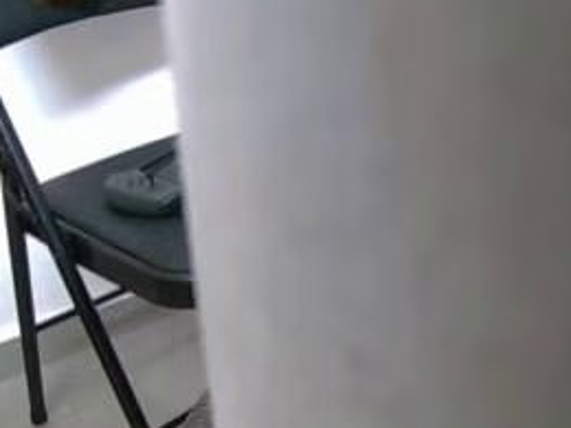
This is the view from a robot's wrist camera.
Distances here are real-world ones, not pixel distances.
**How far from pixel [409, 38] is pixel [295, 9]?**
The straight-line distance between pixel [295, 9] and pixel [409, 38] is 0.6 centimeters.

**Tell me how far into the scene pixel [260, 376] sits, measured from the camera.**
From the viewpoint of this photo, pixel [260, 376] is 5.4 centimeters away.

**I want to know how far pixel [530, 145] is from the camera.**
Pixel [530, 145] appears at a camera distance of 3.9 centimeters.

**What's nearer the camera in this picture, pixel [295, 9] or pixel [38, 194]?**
Of pixel [295, 9] and pixel [38, 194], the camera is closer to pixel [295, 9].

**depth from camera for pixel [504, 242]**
Along the camera's viewing axis, pixel [504, 242] is 4.1 centimeters out.

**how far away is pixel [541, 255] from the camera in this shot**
Pixel [541, 255] lies at roughly 4.1 centimeters from the camera.

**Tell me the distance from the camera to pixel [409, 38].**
From the viewpoint of this photo, pixel [409, 38] is 4.0 centimeters away.

